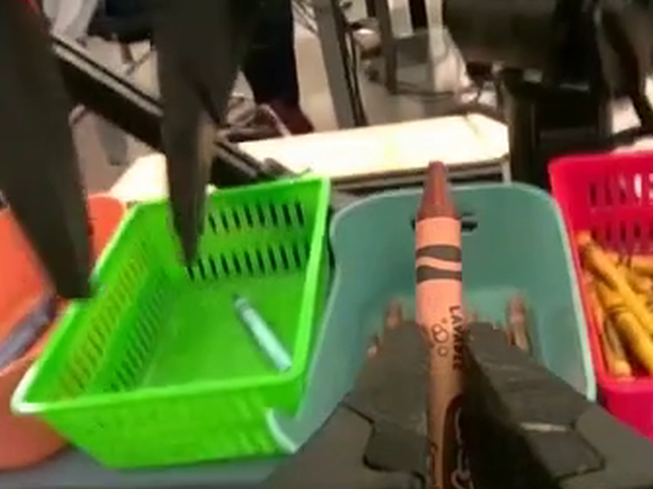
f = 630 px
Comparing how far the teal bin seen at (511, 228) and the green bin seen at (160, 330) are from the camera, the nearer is the teal bin.
